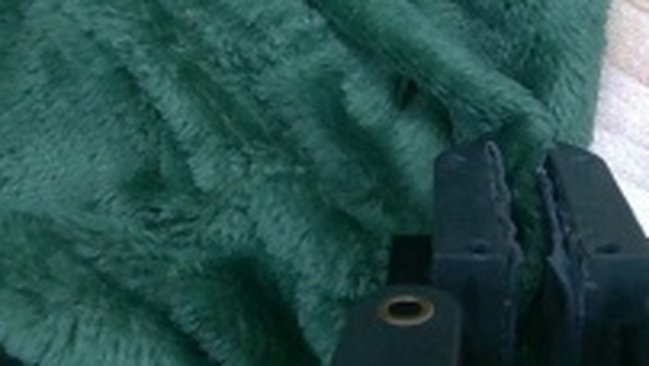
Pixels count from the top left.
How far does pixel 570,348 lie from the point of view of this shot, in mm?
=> 72 mm.
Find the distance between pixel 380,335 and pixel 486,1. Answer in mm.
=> 50 mm.
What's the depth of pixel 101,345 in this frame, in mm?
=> 90 mm.
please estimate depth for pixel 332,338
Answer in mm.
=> 90 mm.
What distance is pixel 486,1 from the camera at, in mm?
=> 92 mm.
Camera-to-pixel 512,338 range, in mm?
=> 75 mm.
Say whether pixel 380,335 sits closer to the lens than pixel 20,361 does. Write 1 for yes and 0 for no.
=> 1
